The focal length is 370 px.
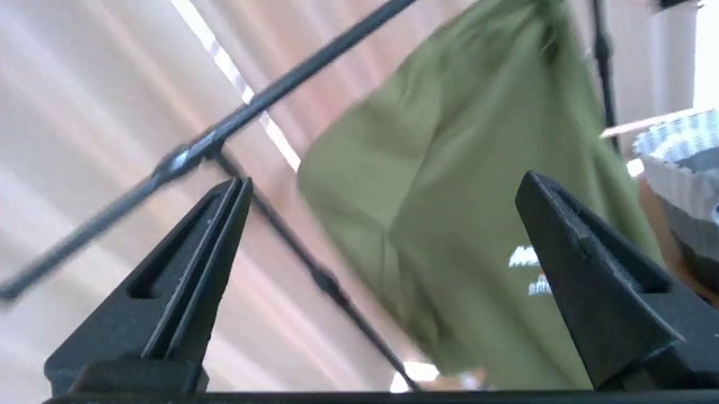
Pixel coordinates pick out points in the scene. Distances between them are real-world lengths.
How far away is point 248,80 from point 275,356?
0.697 metres

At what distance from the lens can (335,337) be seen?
3.400ft

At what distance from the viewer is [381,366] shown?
1.185m

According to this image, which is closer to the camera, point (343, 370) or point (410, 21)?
point (410, 21)

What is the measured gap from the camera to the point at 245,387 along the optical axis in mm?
948

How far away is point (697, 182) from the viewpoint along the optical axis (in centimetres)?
78.9

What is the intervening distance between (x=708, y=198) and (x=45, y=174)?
1.250 m

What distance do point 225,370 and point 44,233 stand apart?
508 mm

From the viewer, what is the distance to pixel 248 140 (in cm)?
70.7

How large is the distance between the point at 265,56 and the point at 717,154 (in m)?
1.162

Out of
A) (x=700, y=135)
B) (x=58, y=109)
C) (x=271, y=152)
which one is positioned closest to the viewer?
(x=58, y=109)

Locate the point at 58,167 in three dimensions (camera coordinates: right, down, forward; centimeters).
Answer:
(-48.9, -5.7, 58.6)

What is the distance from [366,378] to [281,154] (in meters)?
0.820

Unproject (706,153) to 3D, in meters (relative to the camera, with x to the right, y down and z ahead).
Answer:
(0.913, -0.127, 0.972)

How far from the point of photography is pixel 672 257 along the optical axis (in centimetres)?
105.6

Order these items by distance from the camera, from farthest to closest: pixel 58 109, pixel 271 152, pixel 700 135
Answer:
pixel 700 135, pixel 271 152, pixel 58 109

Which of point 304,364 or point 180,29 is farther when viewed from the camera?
point 304,364

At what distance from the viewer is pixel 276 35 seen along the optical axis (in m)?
0.651

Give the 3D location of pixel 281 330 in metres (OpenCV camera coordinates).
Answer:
(-0.201, 0.329, 0.938)

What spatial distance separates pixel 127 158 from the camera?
615 mm

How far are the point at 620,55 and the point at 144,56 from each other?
1243mm

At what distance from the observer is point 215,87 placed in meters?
0.637
